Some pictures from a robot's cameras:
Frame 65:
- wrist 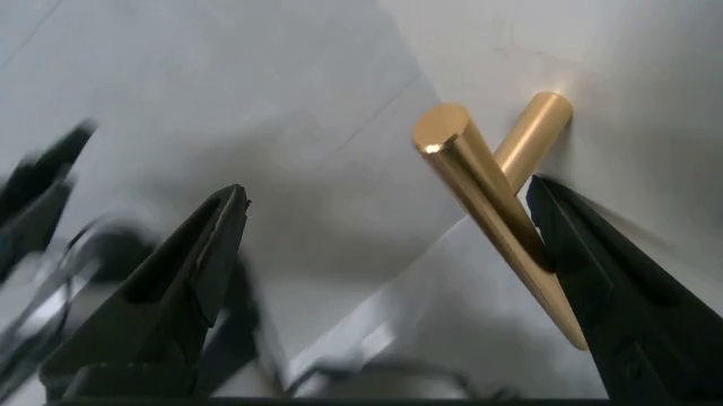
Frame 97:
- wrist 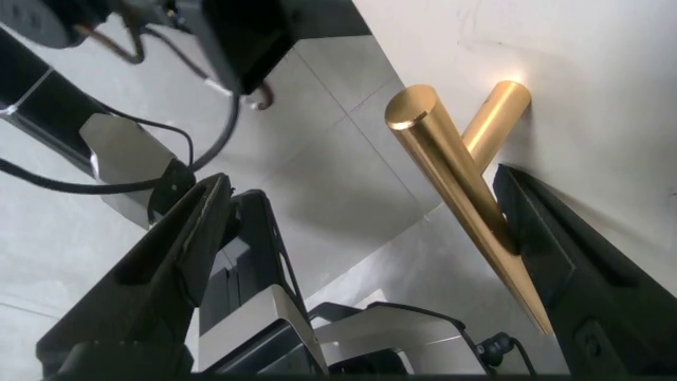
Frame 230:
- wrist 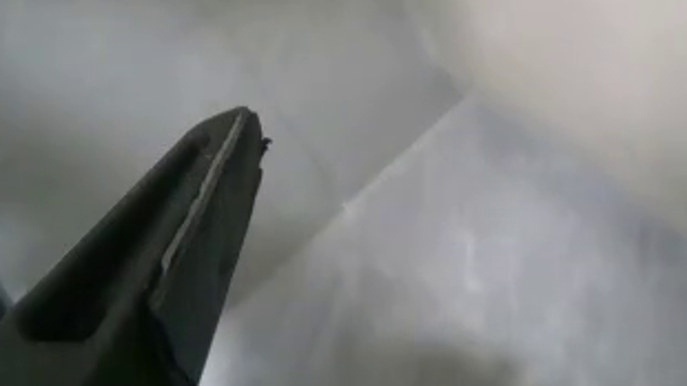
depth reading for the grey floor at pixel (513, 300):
90 cm
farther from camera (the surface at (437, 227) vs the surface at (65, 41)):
The surface at (437, 227)
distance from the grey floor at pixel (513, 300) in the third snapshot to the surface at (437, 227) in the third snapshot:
15 cm
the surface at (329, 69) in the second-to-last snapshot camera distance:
62 cm
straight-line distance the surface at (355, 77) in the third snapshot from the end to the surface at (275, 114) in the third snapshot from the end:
14 cm
